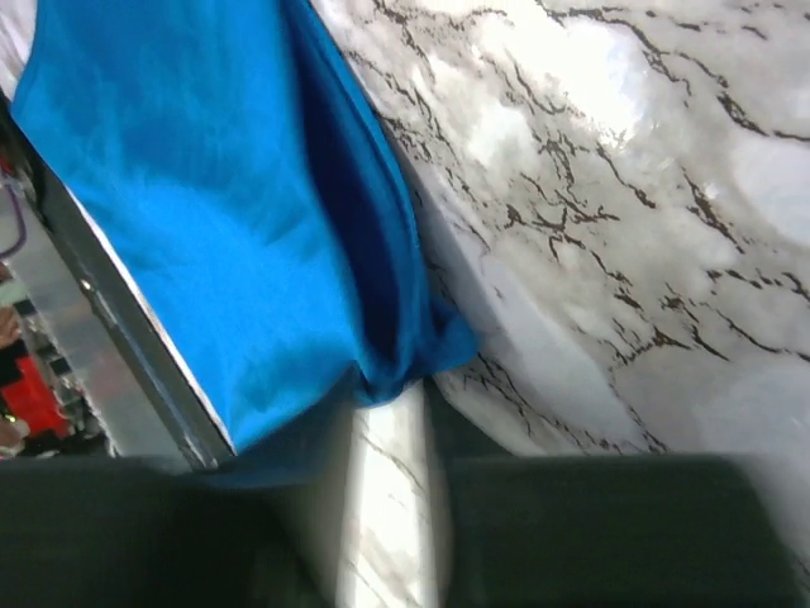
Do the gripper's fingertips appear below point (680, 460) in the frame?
no
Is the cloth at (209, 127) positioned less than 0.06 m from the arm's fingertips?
no
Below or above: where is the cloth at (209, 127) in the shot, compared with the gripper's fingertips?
above
